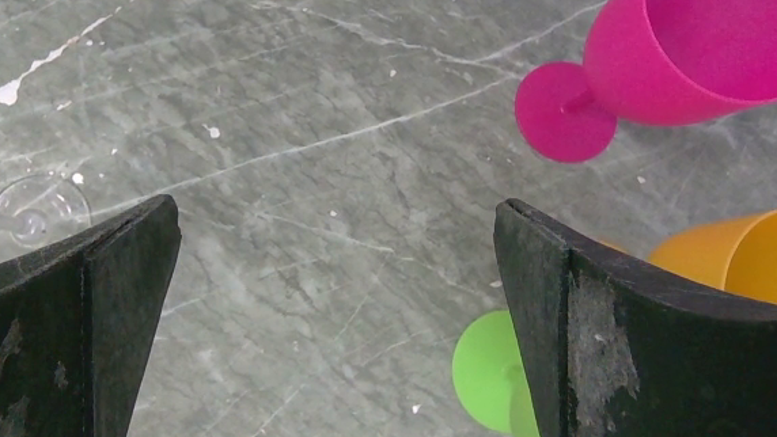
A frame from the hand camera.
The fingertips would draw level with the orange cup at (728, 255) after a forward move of 0.012 m.
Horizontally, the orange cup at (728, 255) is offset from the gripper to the right.
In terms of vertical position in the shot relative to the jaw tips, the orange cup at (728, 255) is further down.
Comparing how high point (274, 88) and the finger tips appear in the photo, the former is higher.
